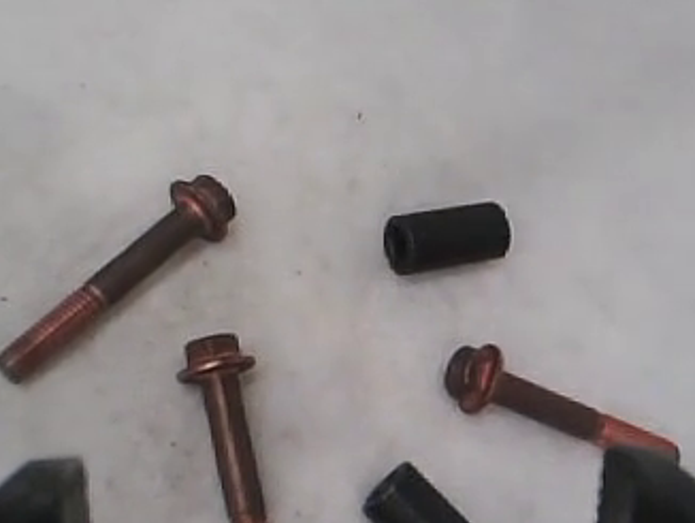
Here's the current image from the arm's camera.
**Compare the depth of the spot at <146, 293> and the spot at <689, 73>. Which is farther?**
the spot at <689, 73>

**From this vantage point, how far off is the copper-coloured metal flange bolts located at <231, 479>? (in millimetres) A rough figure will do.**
261mm

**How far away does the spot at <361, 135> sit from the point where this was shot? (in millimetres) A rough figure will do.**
323mm

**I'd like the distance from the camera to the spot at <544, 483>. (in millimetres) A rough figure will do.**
299mm

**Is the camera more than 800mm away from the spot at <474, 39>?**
no

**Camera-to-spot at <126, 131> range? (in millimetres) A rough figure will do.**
297mm

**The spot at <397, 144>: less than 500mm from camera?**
yes

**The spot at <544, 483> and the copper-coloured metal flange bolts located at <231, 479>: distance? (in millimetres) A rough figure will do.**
93mm

